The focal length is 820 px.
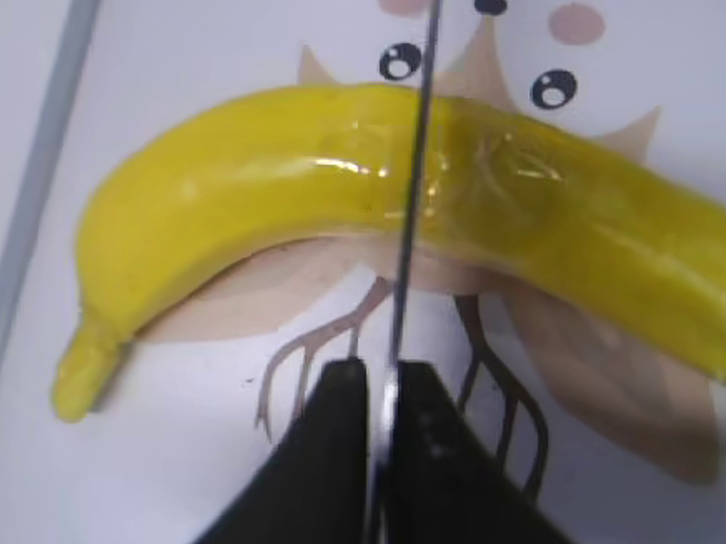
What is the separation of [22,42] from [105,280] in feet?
0.276

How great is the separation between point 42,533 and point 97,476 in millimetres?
19

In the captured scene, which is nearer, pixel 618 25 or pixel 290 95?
pixel 290 95

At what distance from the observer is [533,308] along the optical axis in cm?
19.5

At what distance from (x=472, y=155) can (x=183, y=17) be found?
3.83 inches

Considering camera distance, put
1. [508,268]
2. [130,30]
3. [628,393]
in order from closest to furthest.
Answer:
[508,268]
[628,393]
[130,30]

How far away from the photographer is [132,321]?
19.5 centimetres

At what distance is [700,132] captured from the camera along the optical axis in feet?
0.638

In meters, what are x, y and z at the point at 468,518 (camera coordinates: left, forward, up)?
(-0.010, 0.080, -0.023)

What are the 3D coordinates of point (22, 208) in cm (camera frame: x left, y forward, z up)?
(9.1, 21.8, 1.7)

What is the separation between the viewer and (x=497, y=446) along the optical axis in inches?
7.60

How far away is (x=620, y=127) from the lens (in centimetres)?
19.7

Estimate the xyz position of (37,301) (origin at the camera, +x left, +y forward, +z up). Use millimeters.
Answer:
(84, 213, -8)

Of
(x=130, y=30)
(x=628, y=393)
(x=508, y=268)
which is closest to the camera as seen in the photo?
(x=508, y=268)

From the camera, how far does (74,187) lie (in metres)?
0.216

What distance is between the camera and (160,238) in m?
0.182

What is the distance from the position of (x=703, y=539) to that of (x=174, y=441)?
0.123 meters

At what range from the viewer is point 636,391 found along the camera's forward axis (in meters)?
0.190

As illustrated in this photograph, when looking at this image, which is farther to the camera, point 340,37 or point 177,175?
point 340,37

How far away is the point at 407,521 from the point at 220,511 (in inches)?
4.76

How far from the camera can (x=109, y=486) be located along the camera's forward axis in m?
0.205

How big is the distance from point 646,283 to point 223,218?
0.289ft

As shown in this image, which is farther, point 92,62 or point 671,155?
point 92,62
